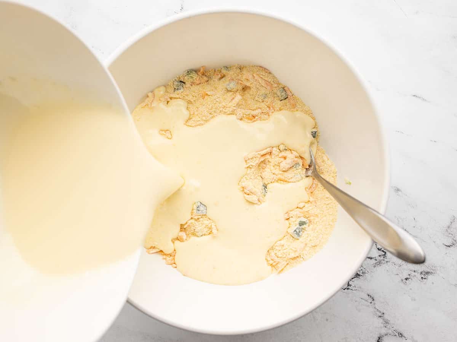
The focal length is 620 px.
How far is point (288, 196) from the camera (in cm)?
58.1
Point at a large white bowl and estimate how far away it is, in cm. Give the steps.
Location: (337, 138)
Opposite edges: (253, 13), (269, 328)
Span in pixels = √((269 − 253)² + (328 − 13)²) = 315 px
Physical span ≈ 28.3 cm
Distance from the camera = focal length × physical span / span in pixels = 620 × 28.3 / 315 = 55.7 cm
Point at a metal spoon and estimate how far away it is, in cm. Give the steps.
Location: (374, 222)
Opposite edges: (308, 168), (423, 262)
Span in pixels = √((423 − 308)² + (262 − 168)²) = 149 px
Physical span ≈ 11.9 cm
Distance from the camera = focal length × physical span / span in pixels = 620 × 11.9 / 149 = 49.5 cm
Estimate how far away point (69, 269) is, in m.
0.496
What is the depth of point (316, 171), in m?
0.581
